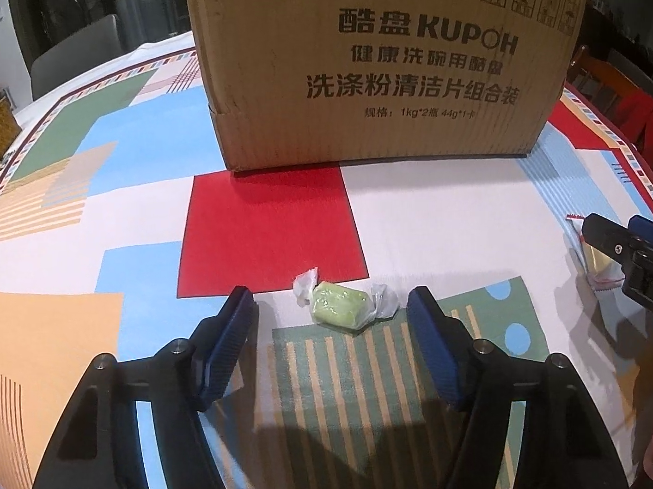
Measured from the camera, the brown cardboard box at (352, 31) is 11 centimetres away.
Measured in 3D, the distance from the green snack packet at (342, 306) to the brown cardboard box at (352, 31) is 12 centimetres.
